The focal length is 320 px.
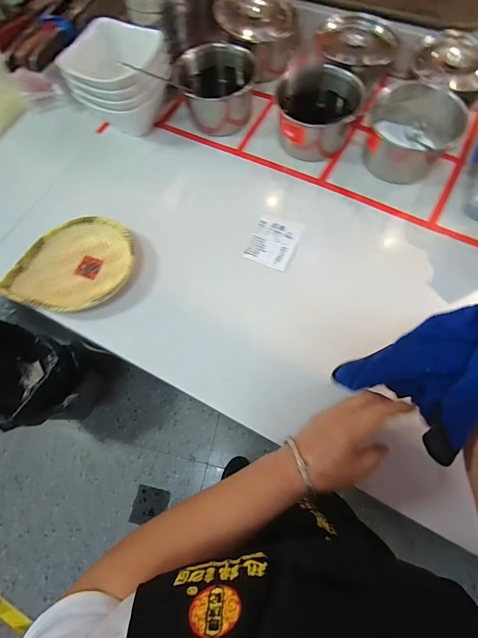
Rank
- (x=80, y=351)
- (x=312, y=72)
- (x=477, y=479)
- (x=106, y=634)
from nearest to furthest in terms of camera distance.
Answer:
(x=106, y=634) < (x=477, y=479) < (x=312, y=72) < (x=80, y=351)

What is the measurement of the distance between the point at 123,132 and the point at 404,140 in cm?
54.8

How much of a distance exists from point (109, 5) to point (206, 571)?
0.96 meters

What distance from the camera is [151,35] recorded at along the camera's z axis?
54.6 cm

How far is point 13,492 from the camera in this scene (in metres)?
1.22

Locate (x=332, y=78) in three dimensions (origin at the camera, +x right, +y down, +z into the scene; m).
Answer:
(0.159, -0.410, 0.542)

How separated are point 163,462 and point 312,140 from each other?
3.905ft

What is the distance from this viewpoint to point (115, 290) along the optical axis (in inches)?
19.70

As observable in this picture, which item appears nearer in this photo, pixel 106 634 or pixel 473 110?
pixel 106 634

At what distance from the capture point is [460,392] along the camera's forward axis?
0.916 ft

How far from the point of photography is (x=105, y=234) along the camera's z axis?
0.55 metres

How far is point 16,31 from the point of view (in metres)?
0.63

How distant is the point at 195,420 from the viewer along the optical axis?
4.193 ft

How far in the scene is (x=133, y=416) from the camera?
131.7 cm

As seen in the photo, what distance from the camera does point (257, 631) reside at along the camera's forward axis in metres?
0.18

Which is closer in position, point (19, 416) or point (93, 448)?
point (19, 416)

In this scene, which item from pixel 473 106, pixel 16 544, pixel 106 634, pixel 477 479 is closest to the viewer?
pixel 106 634

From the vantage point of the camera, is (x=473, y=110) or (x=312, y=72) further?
(x=473, y=110)

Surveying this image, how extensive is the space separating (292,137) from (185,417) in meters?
1.06

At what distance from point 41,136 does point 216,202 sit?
430 mm

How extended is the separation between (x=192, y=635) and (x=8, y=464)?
4.739ft

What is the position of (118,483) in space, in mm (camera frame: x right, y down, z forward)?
(-467, 636, 1220)

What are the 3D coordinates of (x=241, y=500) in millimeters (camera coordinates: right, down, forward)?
(3, 176, 307)
